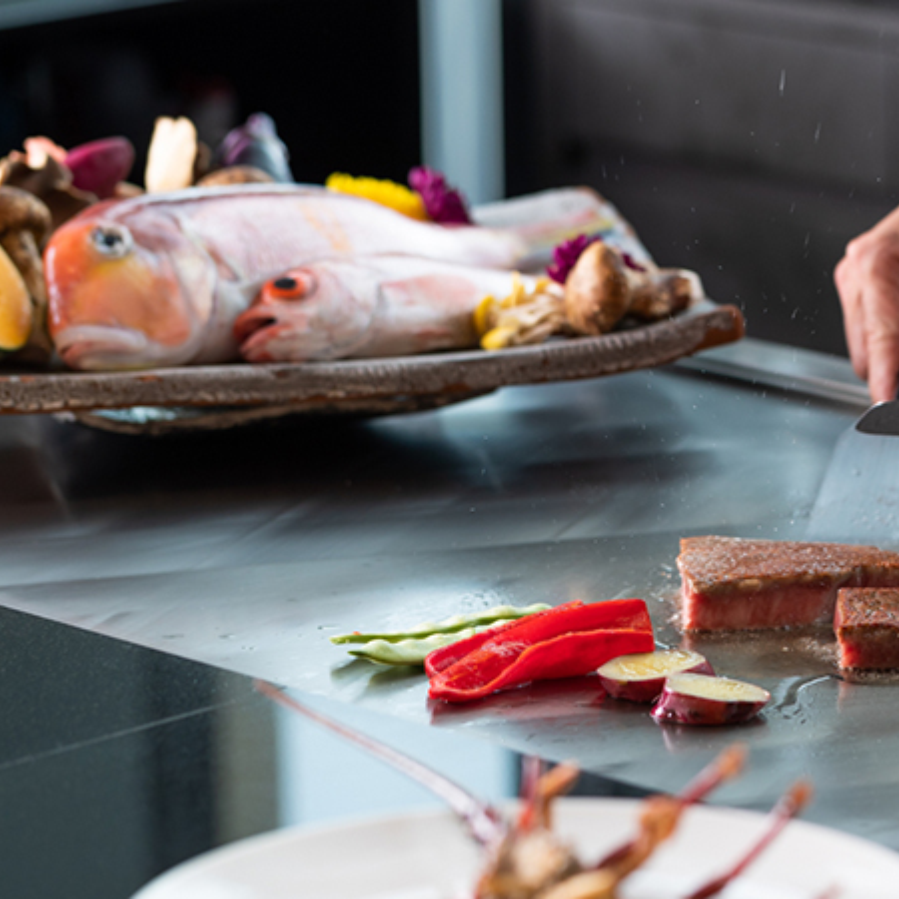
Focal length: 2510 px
(1) Is the red bell pepper slice at 538,664 out past 100 cm from the camera? Answer yes or no.
Solution: Yes
(2) how much deeper in the frame is the point at 272,216 than the seared beef steak piece at 780,580
(Unit: cm)
Solution: 31 cm
(3) Tell me the distance between the camera and the mushroom at 622,290. (Unit: cm)
Solution: 158 cm
(4) What distance is the point at 422,322 from the camera at? (Unit: cm)
Solution: 158 cm
(5) please estimate depth for the sliced potato at 708,700
(Unit: cm)
Solution: 113 cm
(6) Could you estimate how far the point at 108,234 is from the camera? (Unit: cm)
Solution: 147 cm
(7) In the actual world, the red bell pepper slice at 538,664 is how far from the seared beef steak piece at 780,580? (Unit: cm)
Solution: 14 cm
